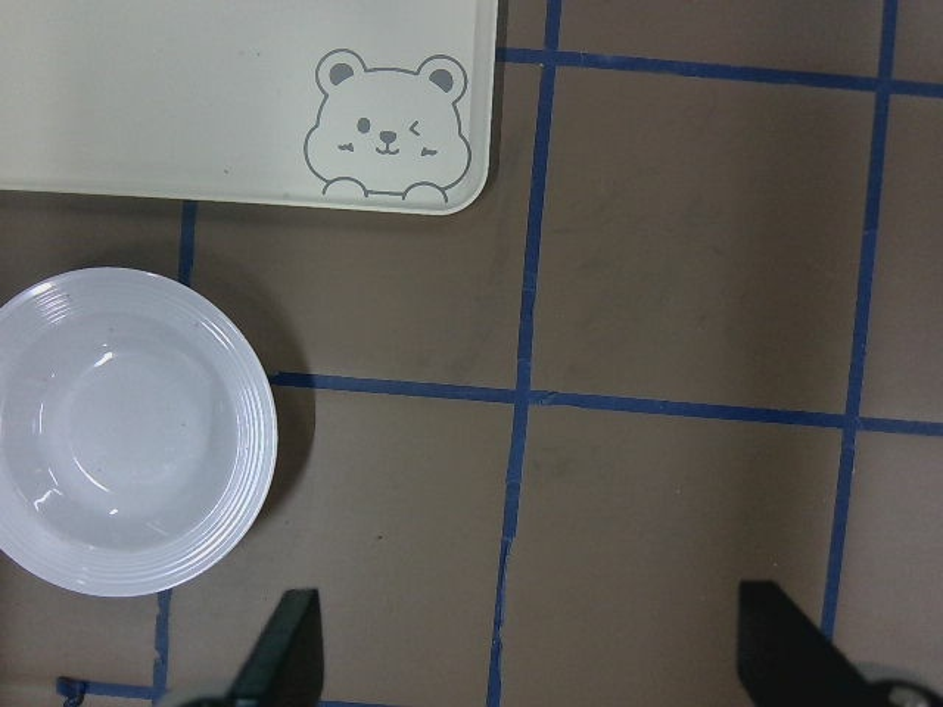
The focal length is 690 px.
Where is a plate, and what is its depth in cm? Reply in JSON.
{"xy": [139, 433], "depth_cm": 48.6}
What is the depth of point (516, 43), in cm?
47.8
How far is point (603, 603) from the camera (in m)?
0.499
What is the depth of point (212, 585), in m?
0.498
